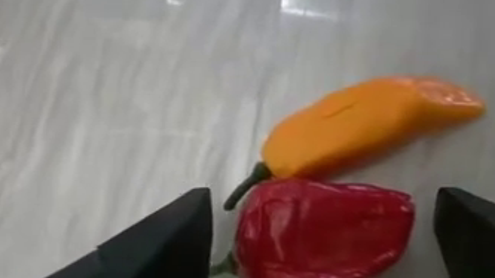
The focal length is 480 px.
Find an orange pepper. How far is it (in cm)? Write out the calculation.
Location: (367, 125)
Endpoints: (330, 94), (357, 163)
Apparent size = sqrt((357 - 330)**2 + (163 - 94)**2) = 74 px
Actual size ~ 1.8 cm
Depth = focal length * actual size / apparent size = 480 * 1.8 / 74 = 11.7 cm
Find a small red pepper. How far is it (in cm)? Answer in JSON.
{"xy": [324, 241], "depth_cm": 9.6}
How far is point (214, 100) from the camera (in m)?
0.13
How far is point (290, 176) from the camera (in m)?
0.11
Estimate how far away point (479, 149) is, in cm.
11.7
